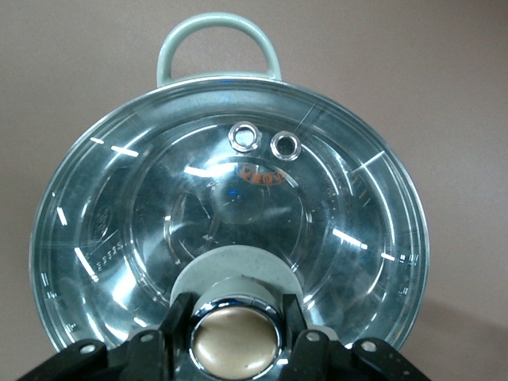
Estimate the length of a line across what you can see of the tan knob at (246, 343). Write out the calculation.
Real size ~ 3.7 cm
Opposite edges: (192, 343), (277, 343)
Size in the image = 277 - 192 = 85 px
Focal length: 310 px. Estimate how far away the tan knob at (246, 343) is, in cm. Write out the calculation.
Distance = focal length * real size / size in the image = 310 * 3.7 / 85 = 13.5 cm
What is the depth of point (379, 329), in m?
0.19
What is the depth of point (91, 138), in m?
0.17
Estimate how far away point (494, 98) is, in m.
0.32
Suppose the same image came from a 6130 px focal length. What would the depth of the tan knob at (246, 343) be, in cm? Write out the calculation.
Distance = focal length * real size / size in the image = 6130 * 3.7 / 85 = 266.8 cm
